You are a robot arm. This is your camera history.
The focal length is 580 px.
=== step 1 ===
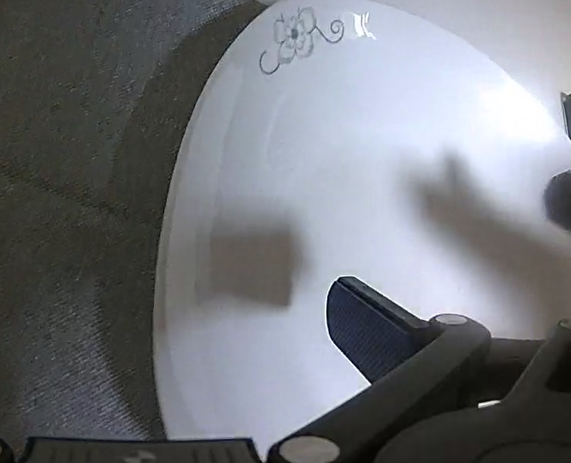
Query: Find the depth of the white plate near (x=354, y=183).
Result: Around 8.4 in
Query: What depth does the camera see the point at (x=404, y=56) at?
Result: Around 9.1 in
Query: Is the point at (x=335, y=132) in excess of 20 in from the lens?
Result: No
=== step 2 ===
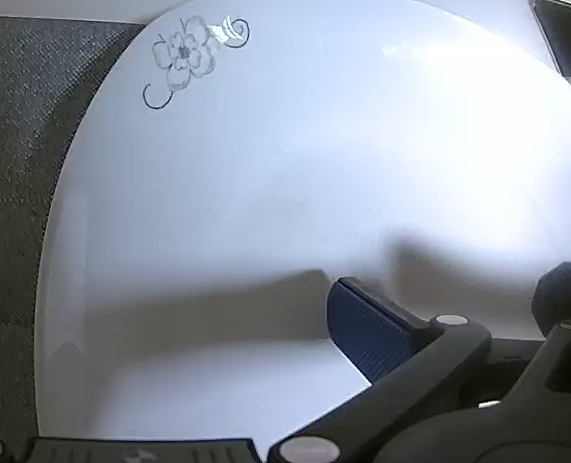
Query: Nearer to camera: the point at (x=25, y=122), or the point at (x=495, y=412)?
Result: The point at (x=495, y=412)
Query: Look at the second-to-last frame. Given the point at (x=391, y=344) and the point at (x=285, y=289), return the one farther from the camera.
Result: The point at (x=285, y=289)
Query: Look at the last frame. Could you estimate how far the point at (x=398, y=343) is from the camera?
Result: Around 4.5 in
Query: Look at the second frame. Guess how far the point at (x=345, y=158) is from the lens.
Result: Around 7.6 in
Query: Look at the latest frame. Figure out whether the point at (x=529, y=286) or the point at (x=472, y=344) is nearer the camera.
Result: The point at (x=472, y=344)
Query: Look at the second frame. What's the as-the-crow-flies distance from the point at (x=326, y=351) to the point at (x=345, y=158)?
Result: Around 2.5 in
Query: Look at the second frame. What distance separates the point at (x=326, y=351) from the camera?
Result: Around 6.5 in
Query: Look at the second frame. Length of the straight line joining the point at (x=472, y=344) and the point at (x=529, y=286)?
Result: Around 4.4 in
